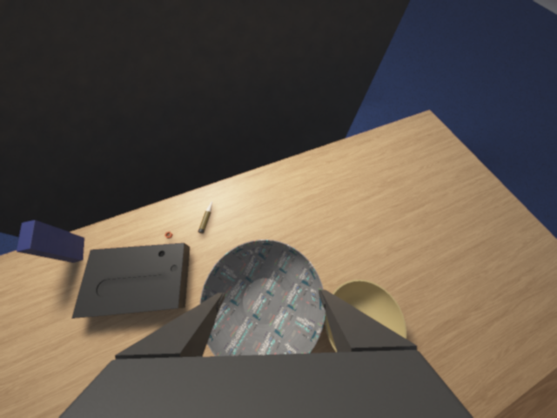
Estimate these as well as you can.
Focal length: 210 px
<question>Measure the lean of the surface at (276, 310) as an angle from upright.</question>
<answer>90°.</answer>
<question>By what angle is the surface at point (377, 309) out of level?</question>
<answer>45°.</answer>
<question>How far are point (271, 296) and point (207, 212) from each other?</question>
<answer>26.9 cm.</answer>
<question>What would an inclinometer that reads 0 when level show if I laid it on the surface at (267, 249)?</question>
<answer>57°.</answer>
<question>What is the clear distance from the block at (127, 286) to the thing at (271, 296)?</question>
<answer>7.3 cm.</answer>
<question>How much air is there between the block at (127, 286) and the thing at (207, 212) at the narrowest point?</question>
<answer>3.9 cm.</answer>
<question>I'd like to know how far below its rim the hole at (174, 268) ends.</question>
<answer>0.5 cm.</answer>
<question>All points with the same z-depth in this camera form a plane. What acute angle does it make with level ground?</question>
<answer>24°.</answer>
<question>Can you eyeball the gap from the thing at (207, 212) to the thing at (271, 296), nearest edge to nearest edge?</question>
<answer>12.8 cm.</answer>
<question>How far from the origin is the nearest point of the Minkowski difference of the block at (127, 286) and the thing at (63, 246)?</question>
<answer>4.2 cm.</answer>
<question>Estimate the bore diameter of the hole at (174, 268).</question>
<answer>1.6 cm.</answer>
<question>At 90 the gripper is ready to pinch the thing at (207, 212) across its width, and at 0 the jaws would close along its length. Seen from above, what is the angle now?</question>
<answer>77°.</answer>
